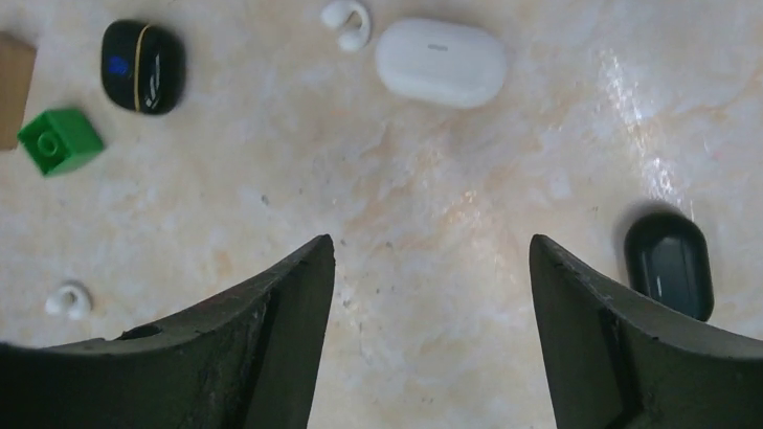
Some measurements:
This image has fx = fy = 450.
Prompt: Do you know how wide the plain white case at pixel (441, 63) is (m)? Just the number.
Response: 0.04

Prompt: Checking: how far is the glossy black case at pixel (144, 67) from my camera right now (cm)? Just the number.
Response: 25

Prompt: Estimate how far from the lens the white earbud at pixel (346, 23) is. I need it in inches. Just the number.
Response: 10

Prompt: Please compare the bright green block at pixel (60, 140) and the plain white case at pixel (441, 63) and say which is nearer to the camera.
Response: plain white case

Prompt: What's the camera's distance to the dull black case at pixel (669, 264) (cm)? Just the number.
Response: 23

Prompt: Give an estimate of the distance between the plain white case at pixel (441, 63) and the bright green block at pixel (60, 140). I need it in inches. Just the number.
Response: 10

